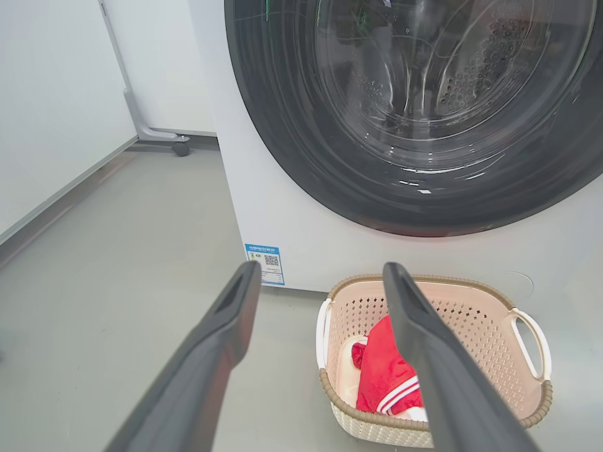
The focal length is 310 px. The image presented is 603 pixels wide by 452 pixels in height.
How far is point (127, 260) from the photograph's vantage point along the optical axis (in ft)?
2.385

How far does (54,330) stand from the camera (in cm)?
59.1

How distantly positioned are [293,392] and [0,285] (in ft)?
2.210

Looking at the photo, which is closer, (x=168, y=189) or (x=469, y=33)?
(x=469, y=33)

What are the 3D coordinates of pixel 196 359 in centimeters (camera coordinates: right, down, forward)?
(-2.3, 2.9, 6.9)

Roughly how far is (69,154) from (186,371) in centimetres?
97.2

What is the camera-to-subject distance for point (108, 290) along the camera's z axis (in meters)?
0.659

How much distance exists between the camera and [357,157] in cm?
40.4

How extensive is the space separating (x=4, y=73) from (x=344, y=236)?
2.479ft

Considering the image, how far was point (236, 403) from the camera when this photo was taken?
1.544ft

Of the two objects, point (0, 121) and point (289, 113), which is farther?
point (0, 121)

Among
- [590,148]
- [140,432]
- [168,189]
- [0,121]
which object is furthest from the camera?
[168,189]

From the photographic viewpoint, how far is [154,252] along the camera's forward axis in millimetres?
743

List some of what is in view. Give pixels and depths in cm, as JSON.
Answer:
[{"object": "washing machine door", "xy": [428, 207], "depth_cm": 39.1}]

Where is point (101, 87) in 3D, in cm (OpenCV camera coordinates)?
(-56.7, -39.3, 89.6)

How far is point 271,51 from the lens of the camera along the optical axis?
0.337 metres

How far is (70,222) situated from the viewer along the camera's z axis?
844 mm

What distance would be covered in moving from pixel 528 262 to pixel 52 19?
1.104 meters
